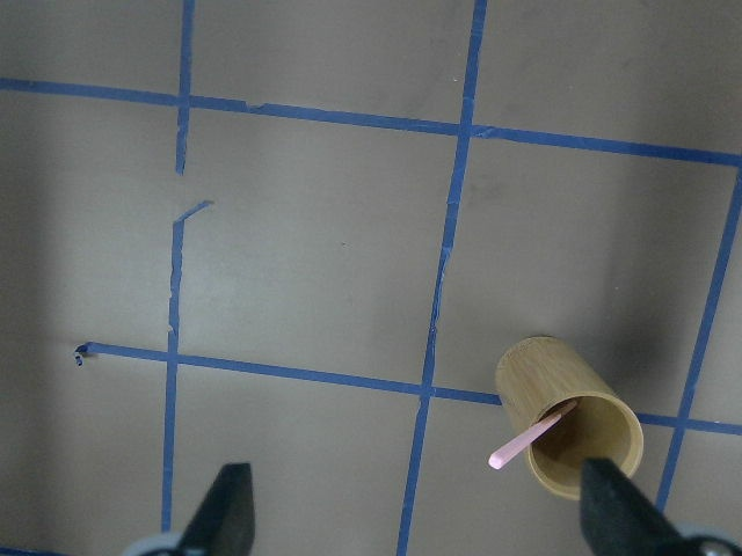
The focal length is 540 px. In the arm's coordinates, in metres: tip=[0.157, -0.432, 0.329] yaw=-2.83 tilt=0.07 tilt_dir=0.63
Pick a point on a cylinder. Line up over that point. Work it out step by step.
Cylinder: at (542, 373)
Where the gripper would land: (410, 293)
Offset right in the picture ≈ 0.099 m
Offset up in the picture ≈ -0.051 m
Picture right, in the arm's axes = (cos(yaw), sin(yaw)) = (cos(-2.83), sin(-2.83)) = (-0.952, -0.307)
Picture up, in the arm's axes = (-sin(yaw), cos(yaw)) = (0.307, -0.952)
Move = offset right × picture right + offset up × picture up = 0.099 × (-0.952, -0.307) + (-0.051) × (0.307, -0.952) = (-0.110, 0.018) m
New position = tip + move = (0.157, -0.432) + (-0.110, 0.018) = (0.047, -0.414) m
Distance to move = √((-0.110)² + 0.018²) = 0.111 m
Lined up before moving (within 0.02 m)? 0.111 ≥ 0.02, so no
